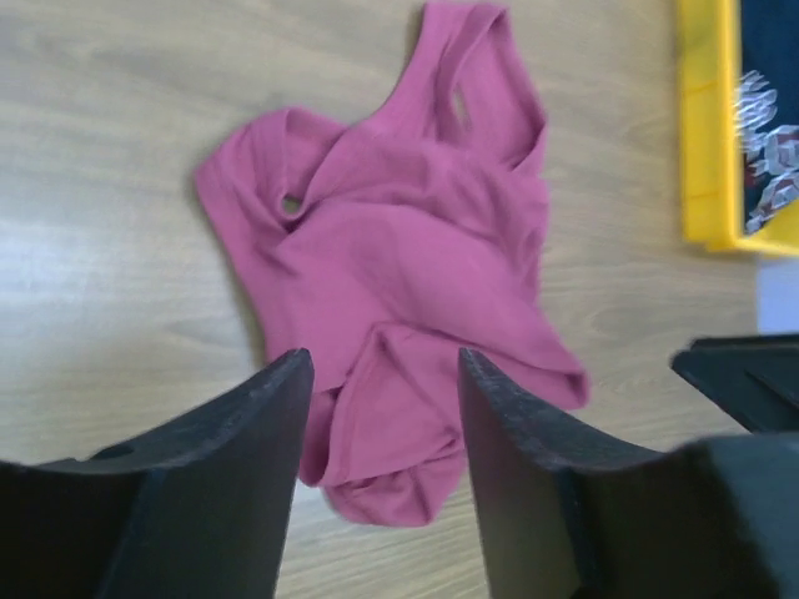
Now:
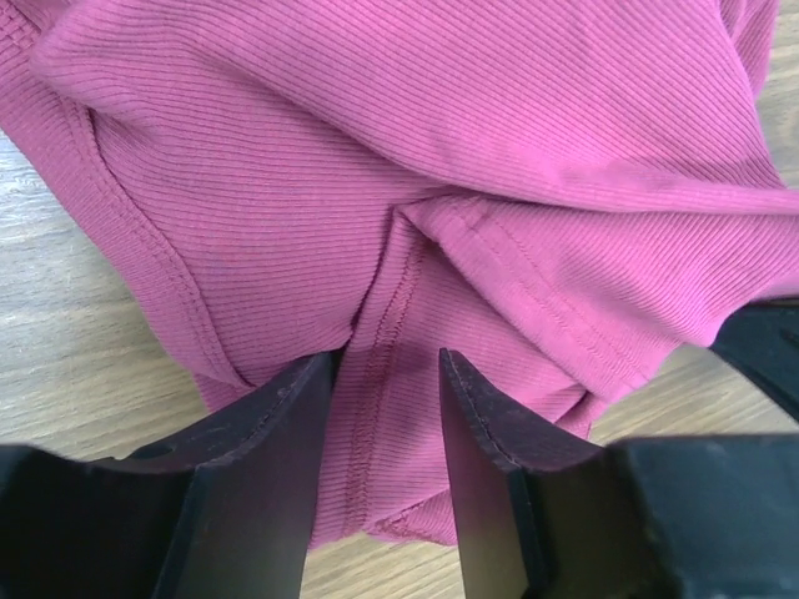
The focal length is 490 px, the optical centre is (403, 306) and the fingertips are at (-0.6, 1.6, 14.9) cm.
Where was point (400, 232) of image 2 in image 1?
[374, 335]
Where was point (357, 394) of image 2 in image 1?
[346, 410]
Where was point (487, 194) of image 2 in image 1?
[417, 324]
